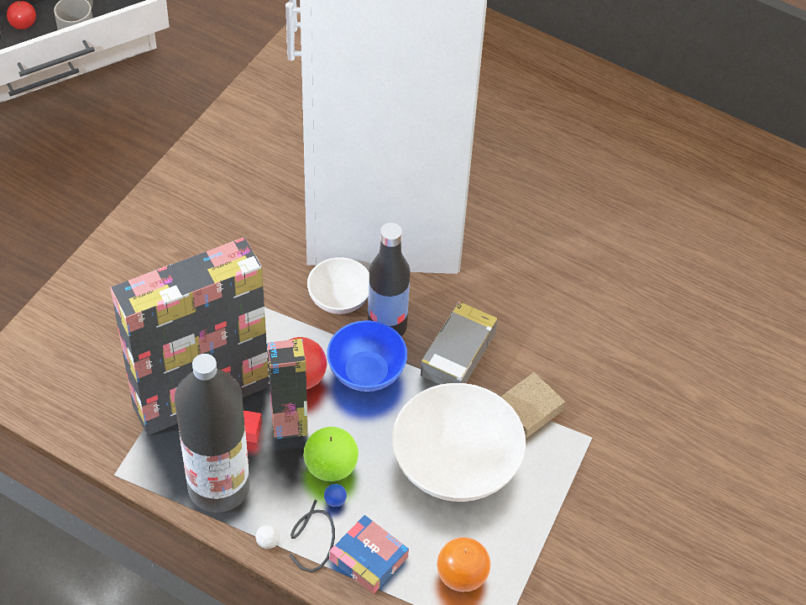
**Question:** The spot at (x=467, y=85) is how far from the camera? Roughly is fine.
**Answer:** 2.2 m

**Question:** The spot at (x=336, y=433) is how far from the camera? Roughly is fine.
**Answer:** 2.3 m

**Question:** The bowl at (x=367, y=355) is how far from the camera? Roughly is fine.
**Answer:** 2.5 m

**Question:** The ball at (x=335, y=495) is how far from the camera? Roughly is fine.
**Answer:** 2.3 m

